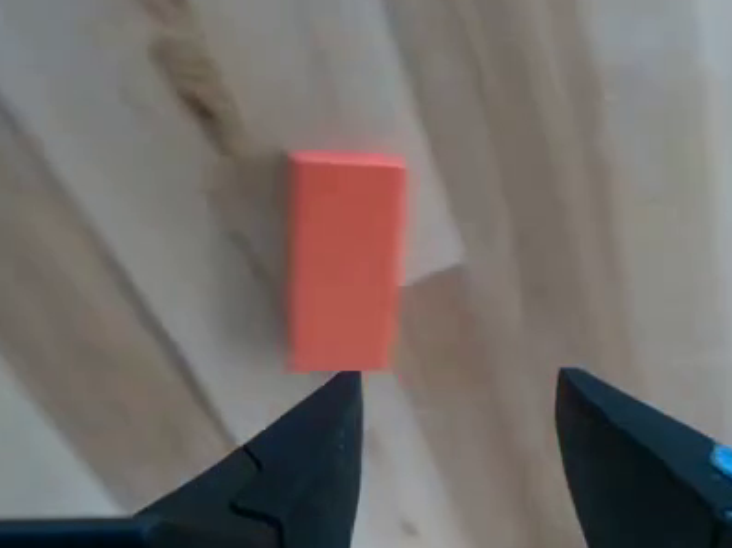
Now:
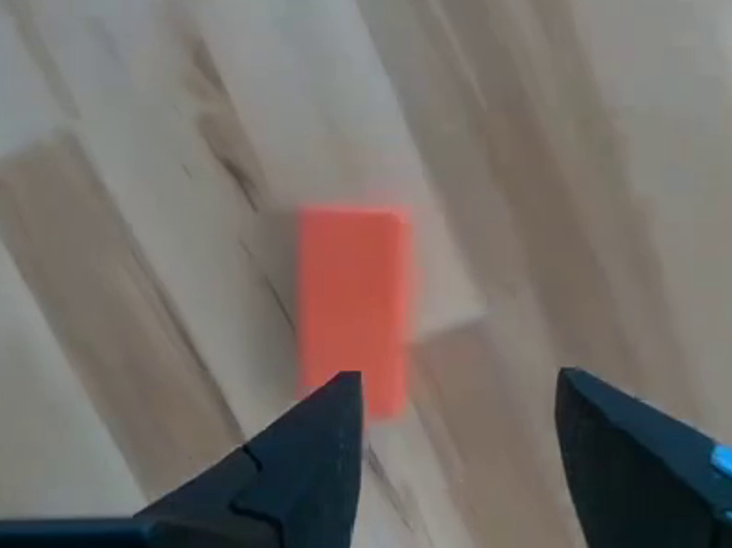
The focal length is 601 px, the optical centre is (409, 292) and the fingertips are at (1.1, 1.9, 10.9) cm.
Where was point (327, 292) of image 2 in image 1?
[323, 253]
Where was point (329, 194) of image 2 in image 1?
[313, 139]
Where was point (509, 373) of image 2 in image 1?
[482, 323]
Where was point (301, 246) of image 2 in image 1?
[289, 198]
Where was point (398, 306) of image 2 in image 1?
[394, 265]
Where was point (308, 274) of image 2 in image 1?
[305, 233]
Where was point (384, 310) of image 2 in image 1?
[382, 271]
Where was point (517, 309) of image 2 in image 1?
[492, 259]
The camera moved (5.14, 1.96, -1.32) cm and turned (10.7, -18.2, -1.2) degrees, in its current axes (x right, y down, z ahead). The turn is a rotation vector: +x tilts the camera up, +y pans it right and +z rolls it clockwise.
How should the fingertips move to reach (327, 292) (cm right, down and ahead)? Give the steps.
Same point in image 1: (323, 253)
Lens distortion: small
With the camera's turn undone = (323, 253) rotated by (-10.7, 18.2, 1.2) degrees = (516, 367)
Parallax in x = 516 − 327 = 189 px
Pixels from centre = 516 − 409 = 107 px
Depth = (focal length × move right − pixels from centre × move ahead) / parallax = (601 × 5.14 − 107 × (-1.32)) / 189 = (3089.14 − (-141.24)) / 189 = 3230.38 / 189 = 17.1 cm
Right of the camera = (x − centre x) × depth / focal length = (327 − 409) × 17.1 / 601 = -2.3 cm
Down from the camera = (y − centre y) × depth / focal length = (292 − 292) × 17.1 / 601 = 0.0 cm
Offset = (right, down, depth) − fingertips = (-2.3, 0.0, 17.1) − (1.1, 1.9, 10.9) = (-3.4, -1.9, 6.2) cm
Is that point where the fingertips would close? no
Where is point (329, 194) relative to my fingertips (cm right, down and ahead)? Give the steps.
Same point in image 1: (313, 139)
Lens distortion: small
With the camera's turn undone = (313, 139) rotated by (-10.7, 18.2, 1.2) degrees = (508, 255)
Parallax in x = 508 − 329 = 179 px
Pixels from centre = 508 − 409 = 99 px
Depth = (focal length × move right − pixels from centre × move ahead) / parallax = (601 × 5.14 − 99 × (-1.32)) / 179 = (3089.14 − (-130.68)) / 179 = 3219.82 / 179 = 18.0 cm
Right of the camera = (x − centre x) × depth / focal length = (329 − 409) × 18.0 / 601 = -2.4 cm
Down from the camera = (y − centre y) × depth / focal length = (194 − 292) × 18.0 / 601 = -2.9 cm
Offset = (right, down, depth) − fingertips = (-2.4, -2.9, 18.0) − (1.1, 1.9, 10.9) = (-3.5, -4.8, 7.1) cm
Is that point where the fingertips would close? no
